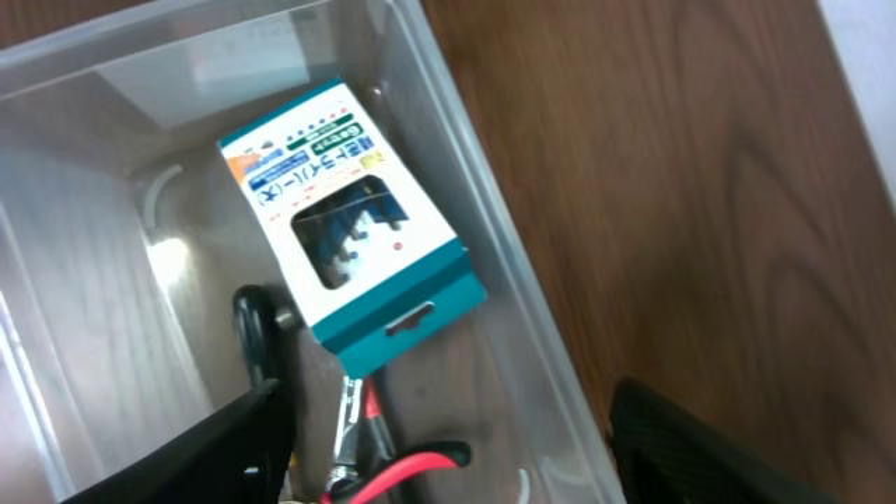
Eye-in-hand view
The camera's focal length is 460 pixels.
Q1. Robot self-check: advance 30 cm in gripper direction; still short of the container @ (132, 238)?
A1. no

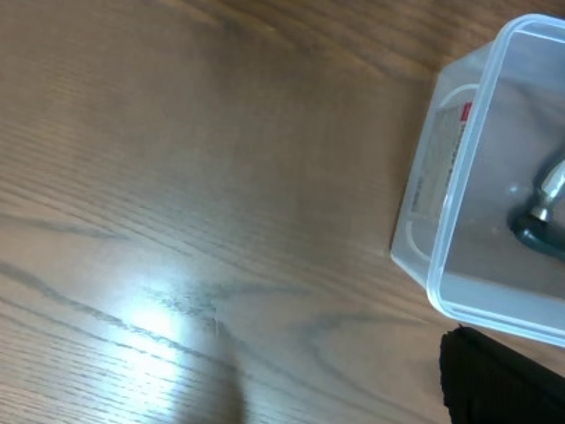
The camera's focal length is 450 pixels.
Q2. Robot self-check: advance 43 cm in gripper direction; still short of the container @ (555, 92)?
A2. no

